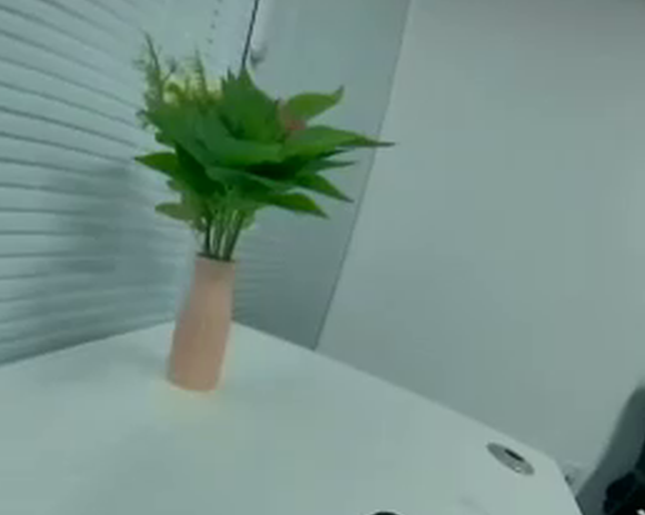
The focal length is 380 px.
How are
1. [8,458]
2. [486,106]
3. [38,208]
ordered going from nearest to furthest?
[8,458]
[38,208]
[486,106]

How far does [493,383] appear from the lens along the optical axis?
1.755 meters

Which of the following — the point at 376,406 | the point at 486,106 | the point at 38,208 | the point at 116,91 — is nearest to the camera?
the point at 38,208

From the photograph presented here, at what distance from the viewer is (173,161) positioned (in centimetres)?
27.9

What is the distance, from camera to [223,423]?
1.008ft

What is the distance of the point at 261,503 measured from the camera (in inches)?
8.64

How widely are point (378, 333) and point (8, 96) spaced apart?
5.548ft

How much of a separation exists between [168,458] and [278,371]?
25.9 cm

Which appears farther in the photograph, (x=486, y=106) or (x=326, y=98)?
(x=486, y=106)

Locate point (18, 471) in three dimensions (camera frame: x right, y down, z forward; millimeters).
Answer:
(-186, 122, 156)

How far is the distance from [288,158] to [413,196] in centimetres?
157.9

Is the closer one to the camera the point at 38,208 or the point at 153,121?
the point at 153,121

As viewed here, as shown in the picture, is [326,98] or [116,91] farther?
[116,91]

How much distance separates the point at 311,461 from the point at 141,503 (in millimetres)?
160

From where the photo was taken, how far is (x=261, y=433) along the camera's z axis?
31.2cm

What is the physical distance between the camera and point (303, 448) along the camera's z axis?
31.2cm

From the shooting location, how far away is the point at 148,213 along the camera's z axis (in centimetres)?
48.8

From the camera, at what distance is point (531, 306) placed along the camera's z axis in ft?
5.701

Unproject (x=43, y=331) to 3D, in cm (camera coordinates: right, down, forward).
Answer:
(-29.9, 6.1, 33.7)

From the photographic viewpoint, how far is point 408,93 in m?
1.798

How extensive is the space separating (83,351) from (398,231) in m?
1.567

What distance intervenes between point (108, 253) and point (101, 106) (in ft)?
0.561

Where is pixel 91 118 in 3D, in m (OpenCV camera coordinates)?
(-0.230, -0.167, 0.375)
